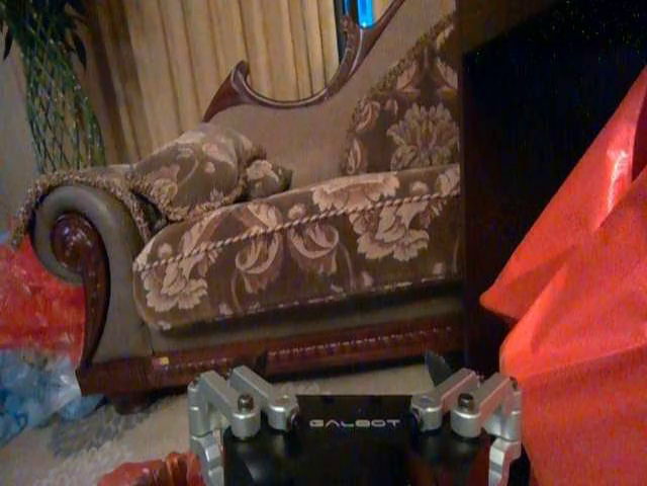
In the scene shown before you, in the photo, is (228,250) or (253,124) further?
(253,124)

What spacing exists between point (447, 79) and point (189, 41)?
6.152 feet

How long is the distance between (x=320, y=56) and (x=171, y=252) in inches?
71.36

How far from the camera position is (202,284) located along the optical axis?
0.909 m

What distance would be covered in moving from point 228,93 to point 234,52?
0.672 meters

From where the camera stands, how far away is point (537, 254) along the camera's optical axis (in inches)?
7.88

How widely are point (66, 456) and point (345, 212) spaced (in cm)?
101.9

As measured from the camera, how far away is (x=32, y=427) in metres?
1.137

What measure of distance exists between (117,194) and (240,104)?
1.009 m

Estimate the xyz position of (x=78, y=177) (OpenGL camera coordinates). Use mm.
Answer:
(-698, 150, -916)

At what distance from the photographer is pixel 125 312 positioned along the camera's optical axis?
1.016 metres

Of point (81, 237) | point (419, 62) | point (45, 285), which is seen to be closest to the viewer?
point (81, 237)

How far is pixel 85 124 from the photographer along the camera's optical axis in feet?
6.157

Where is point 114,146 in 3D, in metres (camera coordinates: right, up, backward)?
(-1.610, 0.584, -2.481)

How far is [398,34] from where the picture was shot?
1.760 m

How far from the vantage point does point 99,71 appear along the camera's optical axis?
2.301 meters

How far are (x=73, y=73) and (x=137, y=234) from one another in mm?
1354

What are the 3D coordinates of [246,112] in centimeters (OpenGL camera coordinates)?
(-44.7, 56.7, -182.5)

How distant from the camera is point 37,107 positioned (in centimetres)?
175.9

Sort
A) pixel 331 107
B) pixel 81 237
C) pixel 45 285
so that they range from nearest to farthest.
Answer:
pixel 81 237
pixel 45 285
pixel 331 107

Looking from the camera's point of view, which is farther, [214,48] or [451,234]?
[214,48]

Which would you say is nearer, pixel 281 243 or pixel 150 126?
pixel 281 243

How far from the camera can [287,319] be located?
1.010 metres
